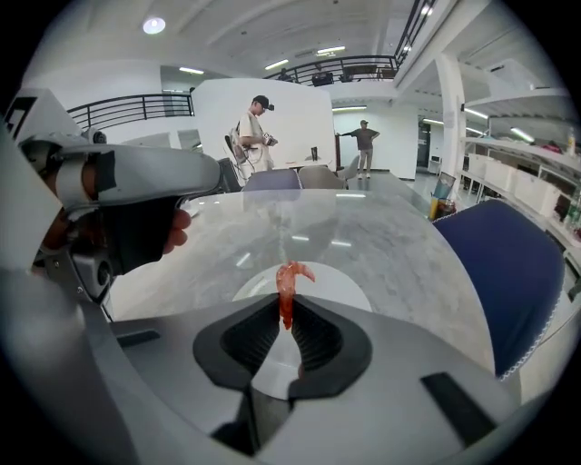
### Guess how far point 238,184 is from the lens. A rough figure will do. Don't use digits.
Three hundred fifty-nine centimetres.

### Range to point 340,251? A rough figure will do. Don't use digits.
Twenty-three centimetres.

### is the white plate at 341,291 more distant from the lens than point 315,111
Yes or no?
No.

### Between point 221,189 and point 351,208, which is further from where the shot was taken?
Point 221,189.

### 200 centimetres — is point 397,120 closer than that to the camera? Yes or no?
No.

### Length of the straight line joining point 351,208 and the white plate at 341,291? A rough figure will do. Don't use digits.
Twenty-seven centimetres.

### Estimate how far from the lens point 368,147 is. A rough figure will do. Don't use digits.
Three hundred twenty-four centimetres.

